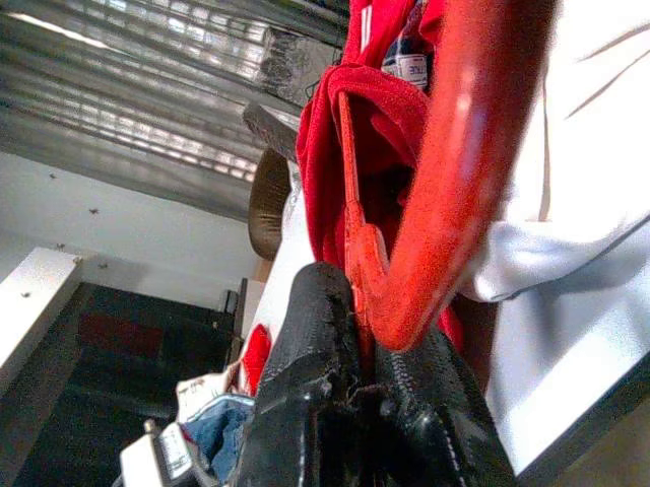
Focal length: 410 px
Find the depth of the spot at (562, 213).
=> 16.0 cm
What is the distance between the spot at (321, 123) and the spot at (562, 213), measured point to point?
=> 10.3 cm
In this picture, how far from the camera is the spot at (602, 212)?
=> 14.5 cm
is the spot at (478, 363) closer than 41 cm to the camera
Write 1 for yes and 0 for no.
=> 1
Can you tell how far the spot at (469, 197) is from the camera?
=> 4.9 cm
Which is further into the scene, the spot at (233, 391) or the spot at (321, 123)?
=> the spot at (233, 391)
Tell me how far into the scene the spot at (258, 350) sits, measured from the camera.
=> 78.0 cm
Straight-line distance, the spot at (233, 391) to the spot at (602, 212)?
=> 77.1 cm
